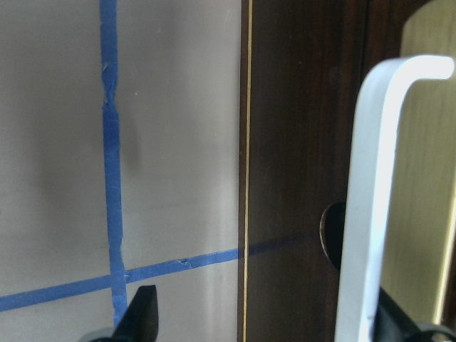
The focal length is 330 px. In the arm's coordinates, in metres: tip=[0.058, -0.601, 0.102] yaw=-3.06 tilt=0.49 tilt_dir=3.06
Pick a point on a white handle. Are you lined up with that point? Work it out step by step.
White handle: pixel (370, 179)
Where the gripper would land: (180, 224)
Gap right in the image ≈ 0.028 m
Gap up in the image ≈ 0.059 m
Image right, in the arm's axes = (cos(yaw), sin(yaw)) = (cos(-3.06), sin(-3.06)) = (-0.997, -0.082)
Image up, in the arm's axes = (-sin(yaw), cos(yaw)) = (0.082, -0.997)
Move = gap right * image right + gap up * image up = 0.028 * (-0.997, -0.082) + 0.059 * (0.082, -0.997) = (-0.023, -0.061) m
New position = tip + move = (0.058, -0.601) + (-0.023, -0.061) = (0.035, -0.662) m
Length of the move = sqrt((-0.023)^2 + (-0.061)^2) = 0.065 m
Lined up (within 0.02 m)? 0.065 >= 0.02, so no
